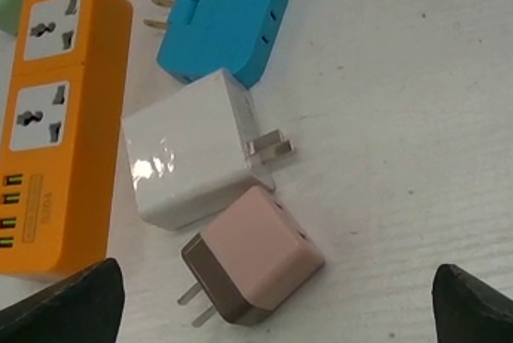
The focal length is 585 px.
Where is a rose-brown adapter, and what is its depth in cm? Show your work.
Position in the image: (258, 257)
Edges: (208, 297), (294, 219)
Size in the image = sqrt((294 - 208)^2 + (297 - 219)^2) = 116 px
Real size: about 4.7 cm
Distance = focal length * real size / size in the image = 585 * 4.7 / 116 = 23.7 cm
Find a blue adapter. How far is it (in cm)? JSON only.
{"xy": [223, 16], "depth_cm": 27.9}
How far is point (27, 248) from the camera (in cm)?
27.1
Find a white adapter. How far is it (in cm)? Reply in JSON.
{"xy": [189, 166], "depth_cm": 25.2}
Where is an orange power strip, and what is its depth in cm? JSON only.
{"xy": [60, 121], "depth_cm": 28.2}
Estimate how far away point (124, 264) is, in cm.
28.6
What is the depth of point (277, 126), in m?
0.273
